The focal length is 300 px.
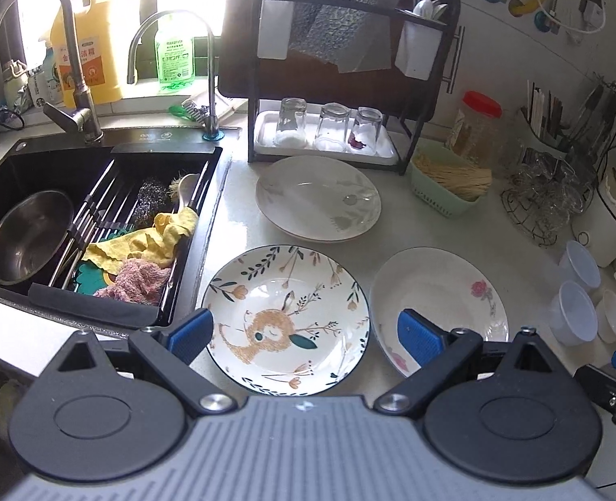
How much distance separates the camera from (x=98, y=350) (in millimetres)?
72

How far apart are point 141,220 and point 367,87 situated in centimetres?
48.1

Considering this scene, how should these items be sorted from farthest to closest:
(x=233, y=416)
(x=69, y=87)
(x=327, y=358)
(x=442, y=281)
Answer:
(x=69, y=87), (x=442, y=281), (x=327, y=358), (x=233, y=416)

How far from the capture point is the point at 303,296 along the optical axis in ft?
1.196

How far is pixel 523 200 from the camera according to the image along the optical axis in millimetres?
580

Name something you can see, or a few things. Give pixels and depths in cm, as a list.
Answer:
- sink (104, 165): 49.9 cm
- deer plate (286, 320): 34.3 cm

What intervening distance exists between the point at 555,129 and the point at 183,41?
0.901 metres

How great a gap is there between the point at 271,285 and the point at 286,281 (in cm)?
1.9

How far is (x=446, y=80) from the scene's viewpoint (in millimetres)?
500

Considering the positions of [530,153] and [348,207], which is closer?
[348,207]

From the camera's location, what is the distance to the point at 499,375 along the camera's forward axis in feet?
0.206

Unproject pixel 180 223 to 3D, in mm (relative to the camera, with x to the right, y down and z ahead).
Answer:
(-194, -40, 433)

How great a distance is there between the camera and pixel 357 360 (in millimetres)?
298

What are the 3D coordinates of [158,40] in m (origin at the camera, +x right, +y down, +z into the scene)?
(-0.329, -0.460, 0.488)

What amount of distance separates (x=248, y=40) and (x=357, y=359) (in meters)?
0.504

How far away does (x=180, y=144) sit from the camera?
0.540 m

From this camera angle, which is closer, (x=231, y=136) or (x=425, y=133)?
(x=231, y=136)

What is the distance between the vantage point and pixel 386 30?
35.3 centimetres
